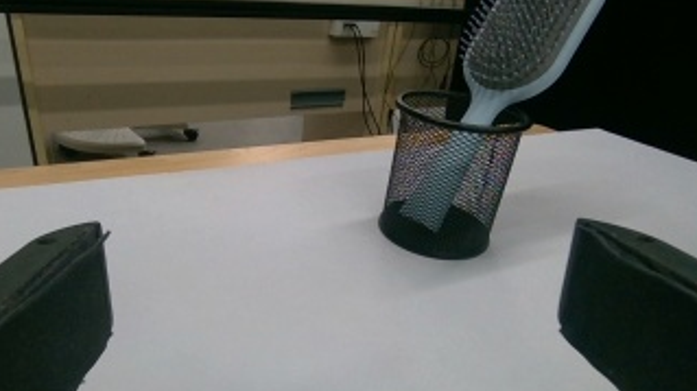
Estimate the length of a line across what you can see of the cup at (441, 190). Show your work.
Actual size ≈ 12.2 cm
Opposite edges: (425, 253), (467, 97)
Size in the image = √((467 − 425)² + (253 − 97)²) = 162 px
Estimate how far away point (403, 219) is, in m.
0.34
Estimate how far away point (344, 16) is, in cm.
124.3
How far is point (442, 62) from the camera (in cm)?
174.3
